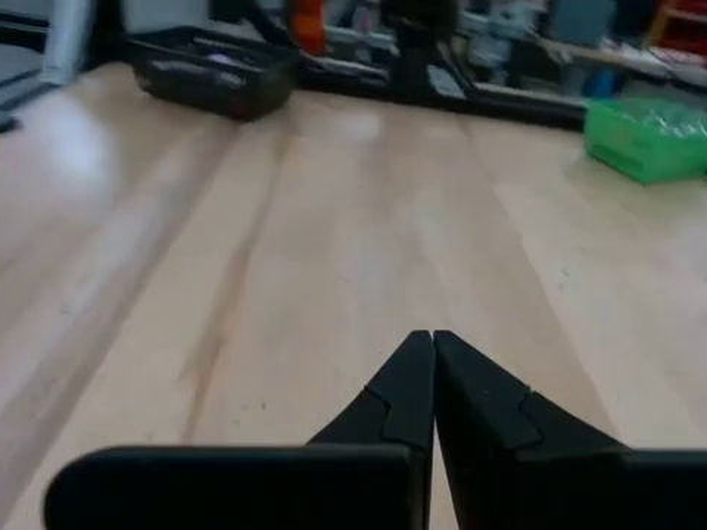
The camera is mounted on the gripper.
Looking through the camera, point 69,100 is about 46.5 cm away.
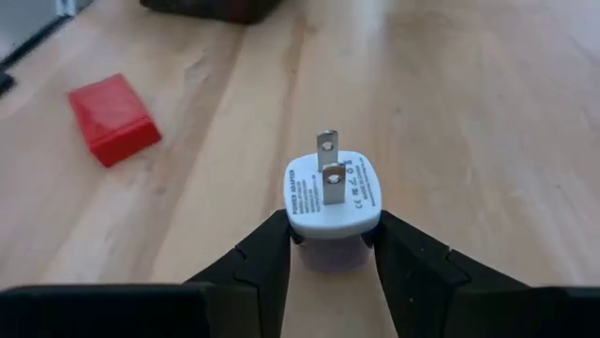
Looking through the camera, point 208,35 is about 24.3 cm away.
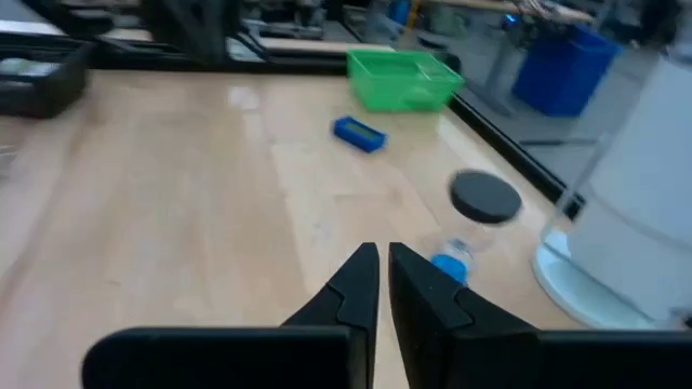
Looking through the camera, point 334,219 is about 32.7 cm away.
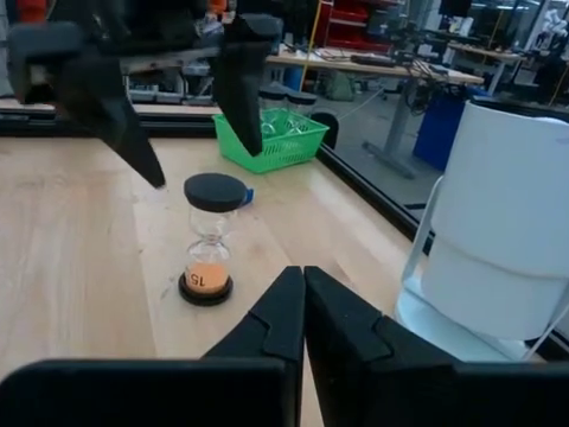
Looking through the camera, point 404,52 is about 292.5 cm away.
